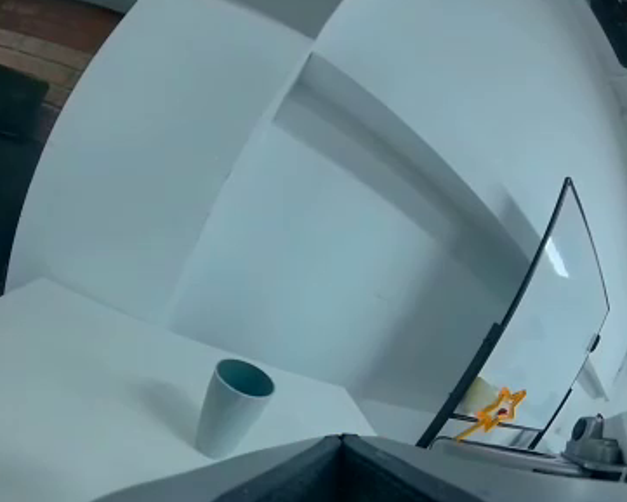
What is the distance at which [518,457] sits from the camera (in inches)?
3.85

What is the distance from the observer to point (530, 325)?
681 millimetres

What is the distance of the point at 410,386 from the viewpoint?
3.173ft

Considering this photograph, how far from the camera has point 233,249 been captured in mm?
722

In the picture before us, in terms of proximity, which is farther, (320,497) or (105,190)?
(105,190)

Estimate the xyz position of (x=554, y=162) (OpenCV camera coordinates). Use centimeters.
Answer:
(101.0, -44.0, 87.6)

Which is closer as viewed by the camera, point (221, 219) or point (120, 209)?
point (120, 209)

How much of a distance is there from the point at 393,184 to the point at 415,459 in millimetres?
849

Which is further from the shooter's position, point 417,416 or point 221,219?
point 417,416

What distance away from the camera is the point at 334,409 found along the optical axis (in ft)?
1.725

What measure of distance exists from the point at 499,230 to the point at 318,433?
90.1cm

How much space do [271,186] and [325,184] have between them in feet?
0.508

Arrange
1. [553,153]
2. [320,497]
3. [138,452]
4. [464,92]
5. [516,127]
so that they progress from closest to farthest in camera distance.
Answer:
1. [320,497]
2. [138,452]
3. [464,92]
4. [516,127]
5. [553,153]

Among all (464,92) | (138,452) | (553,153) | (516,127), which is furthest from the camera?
(553,153)

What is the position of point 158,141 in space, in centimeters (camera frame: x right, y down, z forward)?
(-30.1, -22.5, 48.4)

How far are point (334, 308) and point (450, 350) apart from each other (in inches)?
24.37

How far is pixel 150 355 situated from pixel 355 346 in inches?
25.86

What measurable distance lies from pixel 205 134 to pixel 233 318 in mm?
488

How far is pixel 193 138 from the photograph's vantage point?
502 millimetres

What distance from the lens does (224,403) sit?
0.826 feet

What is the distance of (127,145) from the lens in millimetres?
466

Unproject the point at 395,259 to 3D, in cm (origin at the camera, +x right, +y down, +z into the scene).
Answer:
(27.6, 2.4, 86.7)

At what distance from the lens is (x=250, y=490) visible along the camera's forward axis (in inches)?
2.07
